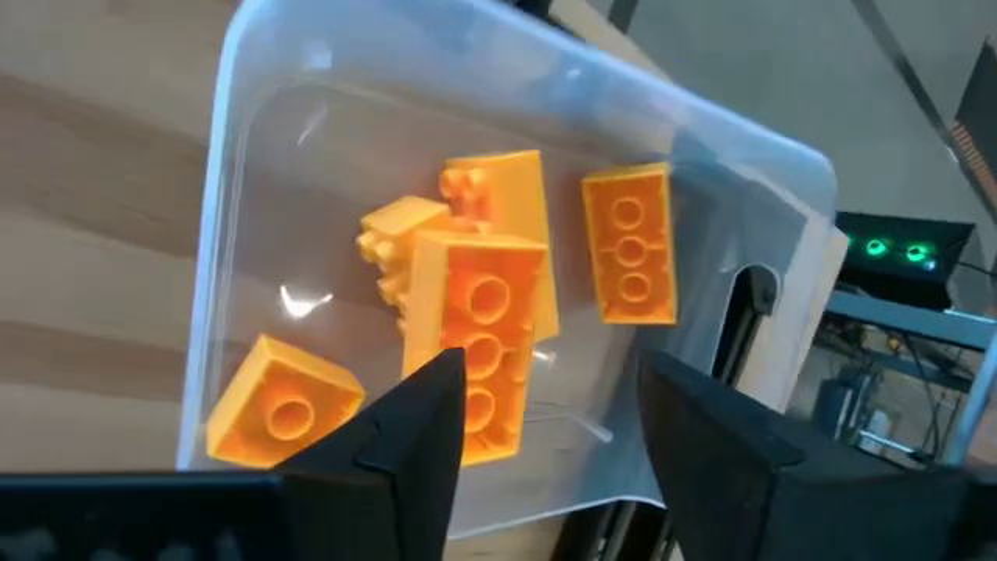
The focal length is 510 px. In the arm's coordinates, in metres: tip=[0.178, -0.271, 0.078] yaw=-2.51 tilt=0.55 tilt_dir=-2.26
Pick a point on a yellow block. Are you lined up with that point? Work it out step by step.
Yellow block: pixel (475, 270)
Spot straight below the gripper: (491, 330)
Offset right in the image ≈ -0.004 m
Offset up in the image ≈ 0.017 m
Image right, in the arm's axes = (cos(yaw), sin(yaw)) = (cos(-2.51), sin(-2.51)) = (-0.807, -0.590)
Image up, in the arm's axes = (-sin(yaw), cos(yaw)) = (0.590, -0.807)
Move = offset right × image right + offset up × image up = -0.004 × (-0.807, -0.590) + 0.017 × (0.590, -0.807) = (0.013, -0.011) m
Target = tip + move = (0.178, -0.271) + (0.013, -0.011) = (0.191, -0.282) m
Length of the move = √(0.013² + (-0.011)²) = 0.017 m
Lined up (within 0.02 m)? 0.017 < 0.02, so yes
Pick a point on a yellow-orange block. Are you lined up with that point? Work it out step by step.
Yellow-orange block: pixel (625, 192)
Spot straight below the gripper: (491, 330)
Offset right in the image ≈ 0.084 m
Offset up in the image ≈ 0.032 m
Image right, in the arm's axes = (cos(yaw), sin(yaw)) = (cos(-2.51), sin(-2.51)) = (-0.807, -0.590)
Image up, in the arm's axes = (-sin(yaw), cos(yaw)) = (0.590, -0.807)
Move = offset right × image right + offset up × image up = 0.084 × (-0.807, -0.590) + 0.032 × (0.590, -0.807) = (-0.049, -0.075) m
Target = tip + move = (0.178, -0.271) + (-0.049, -0.075) = (0.129, -0.346) m
Length of the move = √((-0.049)² + (-0.075)²) = 0.090 m
Lined up (within 0.02 m)? 0.090 ≥ 0.02, so no
